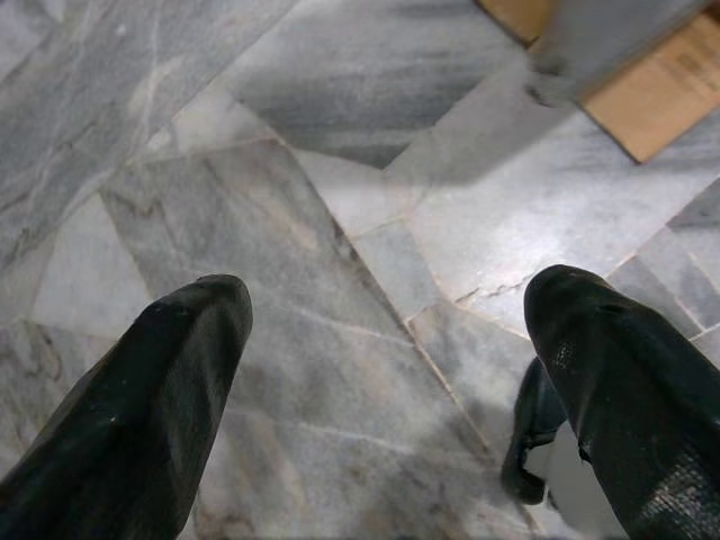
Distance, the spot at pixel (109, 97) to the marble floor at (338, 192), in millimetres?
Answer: 478 mm.
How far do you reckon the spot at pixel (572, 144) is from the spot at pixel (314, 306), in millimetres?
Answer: 437 mm.
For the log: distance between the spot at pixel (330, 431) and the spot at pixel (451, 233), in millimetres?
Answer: 333 mm.
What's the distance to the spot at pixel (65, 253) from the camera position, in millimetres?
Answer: 786 mm.
